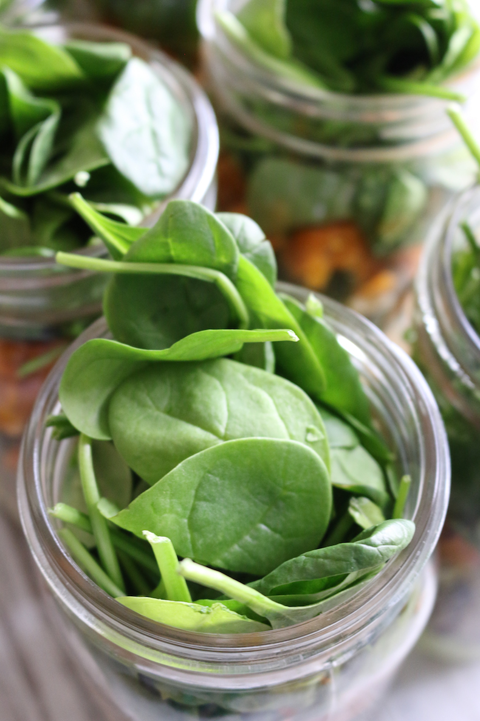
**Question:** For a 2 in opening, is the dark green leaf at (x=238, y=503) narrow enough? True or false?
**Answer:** true

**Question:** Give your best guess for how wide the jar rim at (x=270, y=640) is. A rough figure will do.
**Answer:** I'd say 3 in.

